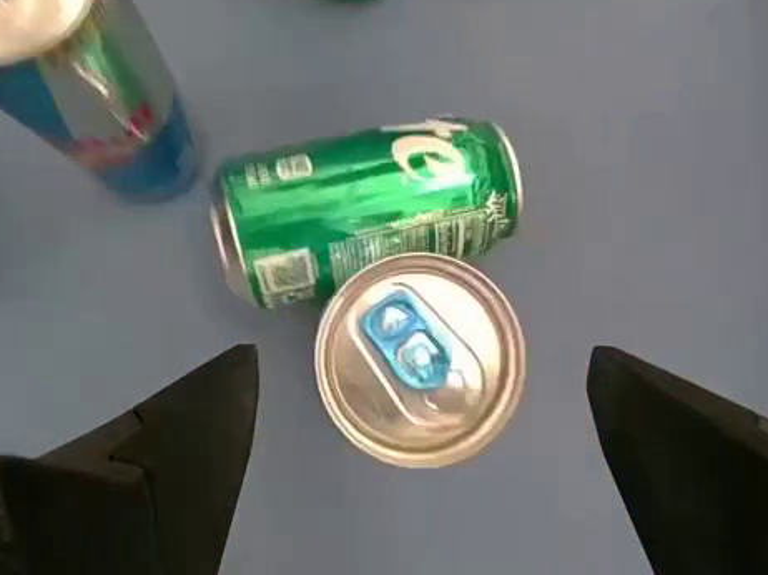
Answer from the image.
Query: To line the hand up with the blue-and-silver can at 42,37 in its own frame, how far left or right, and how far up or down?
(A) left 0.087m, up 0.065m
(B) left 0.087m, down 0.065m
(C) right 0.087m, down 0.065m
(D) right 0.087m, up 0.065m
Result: (A) left 0.087m, up 0.065m
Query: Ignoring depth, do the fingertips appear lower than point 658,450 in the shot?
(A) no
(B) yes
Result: (A) no
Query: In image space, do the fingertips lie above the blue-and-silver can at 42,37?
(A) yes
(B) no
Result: (B) no
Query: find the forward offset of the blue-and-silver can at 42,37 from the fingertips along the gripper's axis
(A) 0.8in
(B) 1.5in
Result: (B) 1.5in
